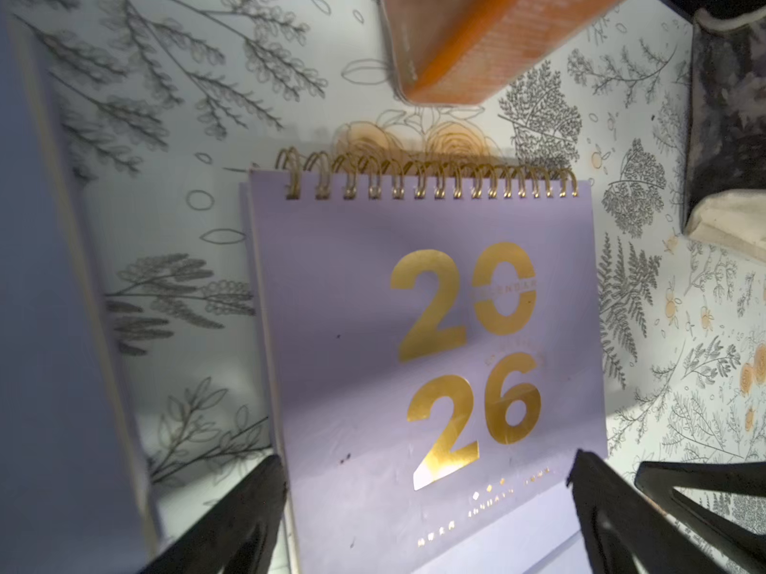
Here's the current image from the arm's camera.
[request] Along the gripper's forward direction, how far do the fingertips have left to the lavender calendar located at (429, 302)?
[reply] roughly 45 millimeters
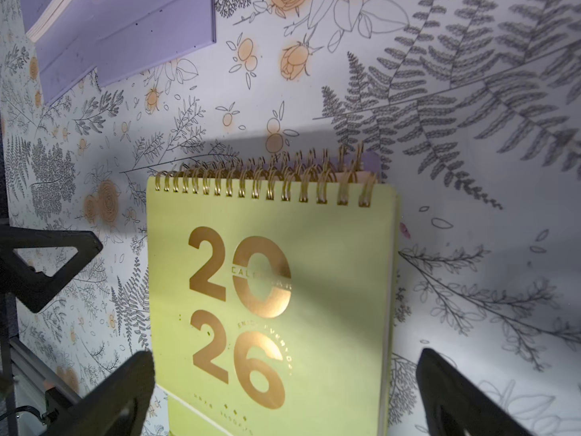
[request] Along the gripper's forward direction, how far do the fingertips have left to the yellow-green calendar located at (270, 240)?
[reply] roughly 41 millimeters
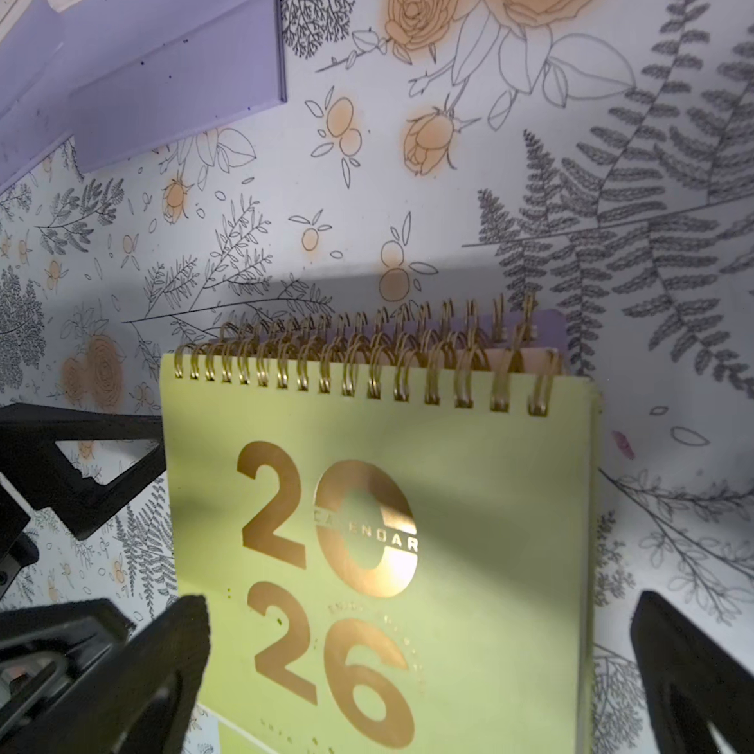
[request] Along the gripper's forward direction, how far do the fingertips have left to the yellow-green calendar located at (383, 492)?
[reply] roughly 30 millimeters
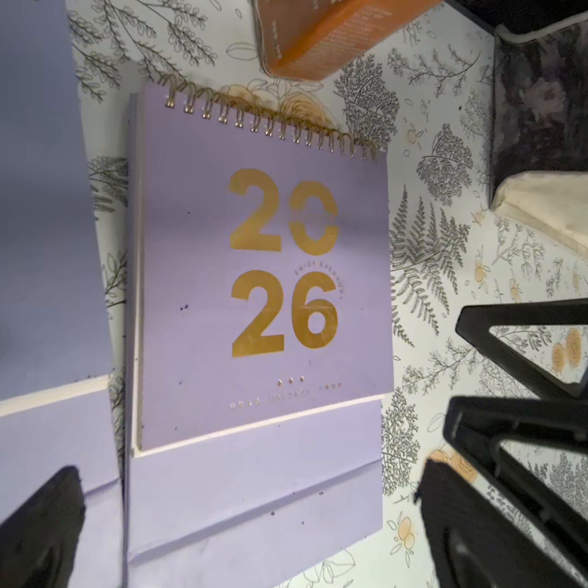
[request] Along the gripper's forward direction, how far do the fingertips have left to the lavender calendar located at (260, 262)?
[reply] roughly 98 millimeters
